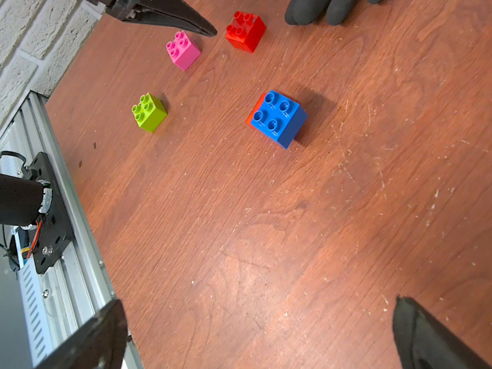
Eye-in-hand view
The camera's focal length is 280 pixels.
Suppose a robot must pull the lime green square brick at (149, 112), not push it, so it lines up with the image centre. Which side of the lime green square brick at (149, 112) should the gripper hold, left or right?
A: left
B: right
B
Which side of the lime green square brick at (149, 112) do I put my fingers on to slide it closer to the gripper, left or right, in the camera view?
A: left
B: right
A
